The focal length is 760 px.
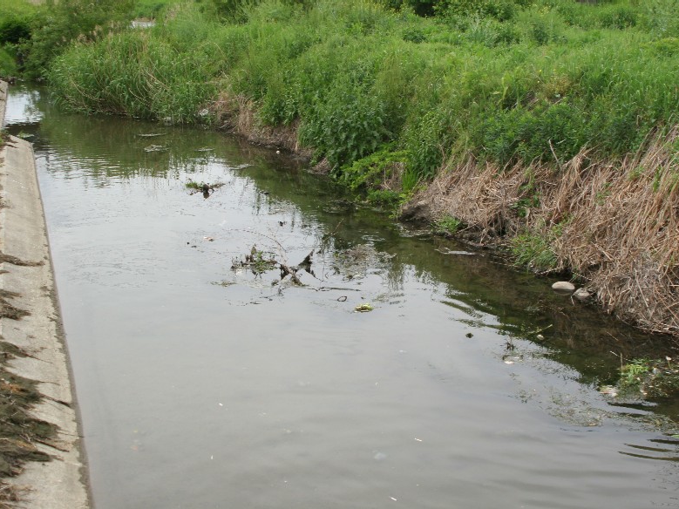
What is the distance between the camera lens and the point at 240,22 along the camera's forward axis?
26249mm

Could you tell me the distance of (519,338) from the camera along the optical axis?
329 inches

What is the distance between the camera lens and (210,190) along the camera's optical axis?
1478 cm

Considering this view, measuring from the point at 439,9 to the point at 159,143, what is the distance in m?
8.98

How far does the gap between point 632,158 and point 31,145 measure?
14575 mm

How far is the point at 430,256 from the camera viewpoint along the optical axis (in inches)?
436

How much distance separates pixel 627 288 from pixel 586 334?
79 cm

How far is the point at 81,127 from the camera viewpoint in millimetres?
21721

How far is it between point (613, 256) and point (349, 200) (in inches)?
234

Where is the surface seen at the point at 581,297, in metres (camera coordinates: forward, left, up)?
(9.30, -3.00, -0.53)

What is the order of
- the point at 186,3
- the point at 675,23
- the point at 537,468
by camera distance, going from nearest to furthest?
1. the point at 537,468
2. the point at 675,23
3. the point at 186,3

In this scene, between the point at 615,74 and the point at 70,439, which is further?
the point at 615,74

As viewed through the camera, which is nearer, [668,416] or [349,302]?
[668,416]

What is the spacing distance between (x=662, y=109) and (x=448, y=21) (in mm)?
11476

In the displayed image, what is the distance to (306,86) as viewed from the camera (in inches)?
659

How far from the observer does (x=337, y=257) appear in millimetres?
10924

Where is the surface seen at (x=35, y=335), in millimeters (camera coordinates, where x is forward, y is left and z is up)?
(7764, 3103, -832)

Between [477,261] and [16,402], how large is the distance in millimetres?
6636

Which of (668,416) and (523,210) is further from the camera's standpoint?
(523,210)

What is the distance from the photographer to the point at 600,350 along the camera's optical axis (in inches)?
319

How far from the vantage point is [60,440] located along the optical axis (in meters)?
6.15

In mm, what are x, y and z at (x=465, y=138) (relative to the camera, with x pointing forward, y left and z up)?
(12038, -2005, 1859)

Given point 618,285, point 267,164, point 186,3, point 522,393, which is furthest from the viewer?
point 186,3
